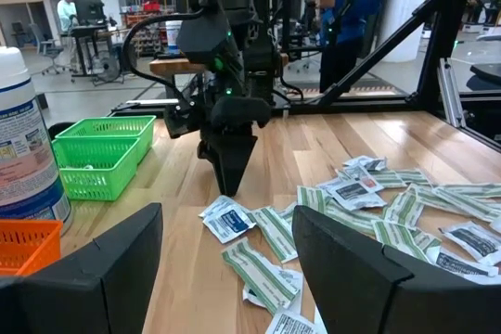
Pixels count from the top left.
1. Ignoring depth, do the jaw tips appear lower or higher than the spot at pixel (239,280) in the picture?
higher
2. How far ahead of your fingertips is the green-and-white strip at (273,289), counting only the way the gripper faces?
12.7 centimeters
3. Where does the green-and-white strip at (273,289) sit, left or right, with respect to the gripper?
right
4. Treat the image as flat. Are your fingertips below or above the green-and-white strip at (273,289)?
above
